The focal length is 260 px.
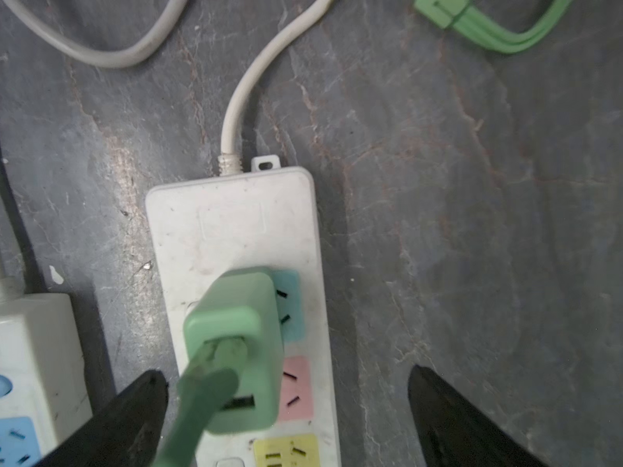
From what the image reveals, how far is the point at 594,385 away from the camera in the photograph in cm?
18.9

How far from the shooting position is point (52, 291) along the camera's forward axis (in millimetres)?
141

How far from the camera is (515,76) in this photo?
0.499ft

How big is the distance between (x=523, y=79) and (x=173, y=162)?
0.643ft

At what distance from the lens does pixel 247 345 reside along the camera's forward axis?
7.8 centimetres

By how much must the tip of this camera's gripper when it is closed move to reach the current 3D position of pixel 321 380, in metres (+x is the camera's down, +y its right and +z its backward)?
(0.021, 0.015, -0.041)

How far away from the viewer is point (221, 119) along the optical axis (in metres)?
0.138

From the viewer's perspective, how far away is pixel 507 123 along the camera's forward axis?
0.511ft

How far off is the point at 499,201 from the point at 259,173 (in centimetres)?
14.0

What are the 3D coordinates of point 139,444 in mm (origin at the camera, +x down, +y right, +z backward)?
(60, -52, -75)

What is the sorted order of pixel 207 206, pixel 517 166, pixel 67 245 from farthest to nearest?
pixel 517 166 → pixel 67 245 → pixel 207 206

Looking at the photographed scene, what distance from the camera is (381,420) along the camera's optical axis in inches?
6.99

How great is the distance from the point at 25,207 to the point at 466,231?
0.835 feet

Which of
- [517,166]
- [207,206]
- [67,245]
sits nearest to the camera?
[207,206]

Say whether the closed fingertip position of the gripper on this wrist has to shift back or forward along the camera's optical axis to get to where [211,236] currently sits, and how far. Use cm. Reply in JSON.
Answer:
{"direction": "forward", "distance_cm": 2.3}

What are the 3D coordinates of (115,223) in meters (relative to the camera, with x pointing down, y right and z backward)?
(-0.005, -0.113, -0.140)

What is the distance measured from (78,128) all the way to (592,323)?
32.4 centimetres

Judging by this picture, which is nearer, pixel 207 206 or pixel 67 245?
pixel 207 206

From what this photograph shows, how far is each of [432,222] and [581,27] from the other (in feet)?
0.394

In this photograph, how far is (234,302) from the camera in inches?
3.25

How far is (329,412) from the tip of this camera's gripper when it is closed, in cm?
6.1

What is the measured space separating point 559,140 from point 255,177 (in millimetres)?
172

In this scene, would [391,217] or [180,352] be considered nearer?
[180,352]

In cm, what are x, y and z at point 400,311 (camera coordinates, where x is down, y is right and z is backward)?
(4.5, 5.3, -16.7)

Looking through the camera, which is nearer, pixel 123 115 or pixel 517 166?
pixel 123 115

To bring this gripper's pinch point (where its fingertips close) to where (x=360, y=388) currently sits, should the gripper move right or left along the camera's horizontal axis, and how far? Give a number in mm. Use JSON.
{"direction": "right", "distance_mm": 41}

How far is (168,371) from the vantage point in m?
0.157
